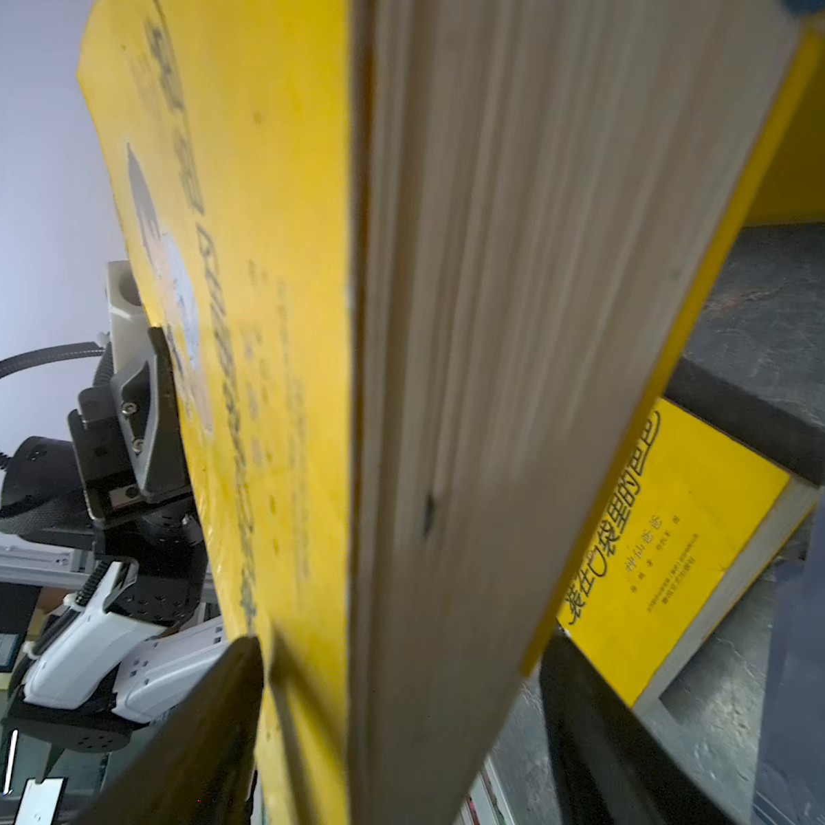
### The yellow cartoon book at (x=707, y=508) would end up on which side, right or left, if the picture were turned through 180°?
left

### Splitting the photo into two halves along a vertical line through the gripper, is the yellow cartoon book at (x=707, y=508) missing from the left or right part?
left

